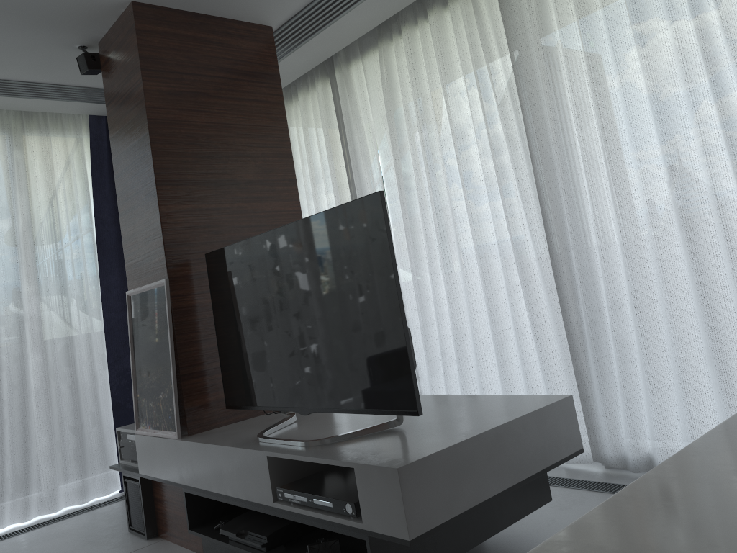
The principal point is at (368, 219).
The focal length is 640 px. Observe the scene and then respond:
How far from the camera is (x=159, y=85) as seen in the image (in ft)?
10.0

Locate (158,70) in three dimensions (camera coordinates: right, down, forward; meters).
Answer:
(-1.01, -0.72, 3.07)

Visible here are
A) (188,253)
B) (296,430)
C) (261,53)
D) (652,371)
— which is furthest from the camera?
(261,53)

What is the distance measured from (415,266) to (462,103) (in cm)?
98

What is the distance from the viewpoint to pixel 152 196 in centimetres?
297

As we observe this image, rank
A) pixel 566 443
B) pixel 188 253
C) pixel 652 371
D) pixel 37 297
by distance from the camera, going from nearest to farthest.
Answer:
pixel 566 443, pixel 652 371, pixel 188 253, pixel 37 297

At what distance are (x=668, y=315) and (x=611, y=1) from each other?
4.54ft

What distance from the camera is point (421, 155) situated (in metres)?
3.78

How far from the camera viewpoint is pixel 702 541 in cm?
43

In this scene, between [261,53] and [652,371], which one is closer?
[652,371]

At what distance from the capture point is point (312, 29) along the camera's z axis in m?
3.70

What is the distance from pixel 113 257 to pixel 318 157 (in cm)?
158

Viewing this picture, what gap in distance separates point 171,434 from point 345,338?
3.76ft

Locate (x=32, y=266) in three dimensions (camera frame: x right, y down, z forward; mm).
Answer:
(-2152, 297, 4074)

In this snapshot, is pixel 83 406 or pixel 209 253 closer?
pixel 209 253

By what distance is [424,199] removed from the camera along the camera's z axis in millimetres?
3745

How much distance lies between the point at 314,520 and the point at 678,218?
1.82 meters

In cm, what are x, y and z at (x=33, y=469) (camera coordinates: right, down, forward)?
(-203, 151, 385)

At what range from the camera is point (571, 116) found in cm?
300

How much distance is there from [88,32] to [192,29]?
1.83ft

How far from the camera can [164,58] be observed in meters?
3.10

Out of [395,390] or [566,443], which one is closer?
[395,390]

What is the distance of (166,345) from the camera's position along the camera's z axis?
288 cm
